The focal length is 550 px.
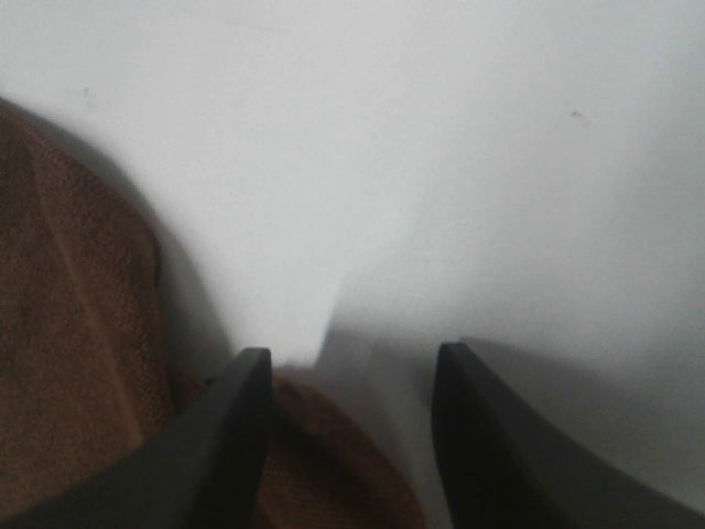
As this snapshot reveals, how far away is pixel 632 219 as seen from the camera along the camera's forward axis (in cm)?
9.9

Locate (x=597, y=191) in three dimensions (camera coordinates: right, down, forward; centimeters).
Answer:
(4.5, -1.0, 10.1)

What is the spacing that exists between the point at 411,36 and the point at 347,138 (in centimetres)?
2.4

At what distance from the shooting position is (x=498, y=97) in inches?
4.21

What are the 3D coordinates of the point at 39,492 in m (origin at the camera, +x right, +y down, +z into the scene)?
(-0.091, 0.072, 0.161)

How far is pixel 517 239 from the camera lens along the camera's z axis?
10.7 cm

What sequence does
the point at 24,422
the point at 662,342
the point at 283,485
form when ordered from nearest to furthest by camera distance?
the point at 662,342 < the point at 283,485 < the point at 24,422

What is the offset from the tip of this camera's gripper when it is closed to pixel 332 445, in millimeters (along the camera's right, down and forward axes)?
(-5, 13, 1)

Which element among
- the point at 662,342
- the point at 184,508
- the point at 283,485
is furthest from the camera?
the point at 283,485

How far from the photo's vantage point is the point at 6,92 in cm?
15.9

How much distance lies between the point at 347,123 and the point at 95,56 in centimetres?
7.5

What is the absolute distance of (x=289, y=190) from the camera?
0.126m

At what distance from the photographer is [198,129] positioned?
135 millimetres

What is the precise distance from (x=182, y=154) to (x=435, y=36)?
0.220 feet

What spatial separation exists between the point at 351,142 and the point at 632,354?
6.8cm

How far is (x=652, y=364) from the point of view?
0.099 metres

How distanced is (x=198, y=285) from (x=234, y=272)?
11 millimetres

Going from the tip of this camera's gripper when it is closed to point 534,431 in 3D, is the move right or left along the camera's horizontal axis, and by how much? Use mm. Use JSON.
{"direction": "right", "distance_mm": 27}

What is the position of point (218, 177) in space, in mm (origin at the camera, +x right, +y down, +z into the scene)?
(-32, -16, 133)

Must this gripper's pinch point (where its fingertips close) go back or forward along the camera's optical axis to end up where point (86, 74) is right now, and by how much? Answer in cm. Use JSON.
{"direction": "forward", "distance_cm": 2.7}

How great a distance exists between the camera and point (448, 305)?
0.113 m

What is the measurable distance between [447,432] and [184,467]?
5.6cm

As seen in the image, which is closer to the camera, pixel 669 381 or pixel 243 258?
pixel 669 381

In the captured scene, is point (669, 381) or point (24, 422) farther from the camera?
point (24, 422)

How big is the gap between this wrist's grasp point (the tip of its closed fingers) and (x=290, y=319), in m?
0.022

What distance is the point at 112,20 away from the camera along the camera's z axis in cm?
14.3

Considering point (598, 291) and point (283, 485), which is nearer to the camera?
point (598, 291)
